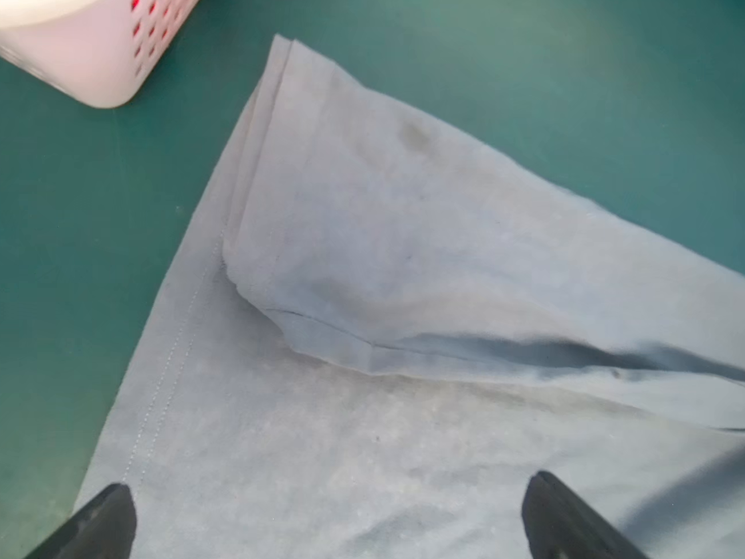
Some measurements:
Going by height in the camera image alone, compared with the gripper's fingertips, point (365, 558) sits lower.
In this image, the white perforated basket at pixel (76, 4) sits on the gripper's left.
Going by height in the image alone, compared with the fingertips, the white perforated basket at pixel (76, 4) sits higher.
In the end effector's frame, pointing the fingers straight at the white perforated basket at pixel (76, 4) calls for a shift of 0.060 metres left and 0.097 metres up.
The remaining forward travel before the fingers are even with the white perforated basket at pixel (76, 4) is 0.051 metres.
